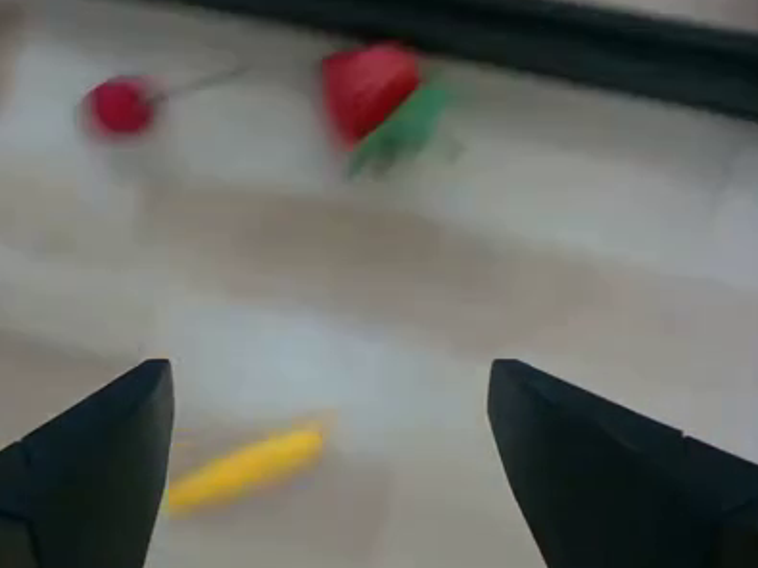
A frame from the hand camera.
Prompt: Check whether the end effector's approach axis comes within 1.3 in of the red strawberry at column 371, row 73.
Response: no

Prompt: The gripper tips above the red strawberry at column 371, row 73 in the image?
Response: no

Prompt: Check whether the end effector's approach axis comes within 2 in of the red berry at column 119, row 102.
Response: no

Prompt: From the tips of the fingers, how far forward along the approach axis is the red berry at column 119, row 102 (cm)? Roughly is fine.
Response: approximately 12 cm

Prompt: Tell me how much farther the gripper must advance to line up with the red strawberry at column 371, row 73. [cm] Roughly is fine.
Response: approximately 10 cm

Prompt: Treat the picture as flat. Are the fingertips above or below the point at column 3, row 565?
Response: above

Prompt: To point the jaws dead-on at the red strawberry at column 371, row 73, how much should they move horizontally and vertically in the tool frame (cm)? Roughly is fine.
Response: right 1 cm, up 5 cm

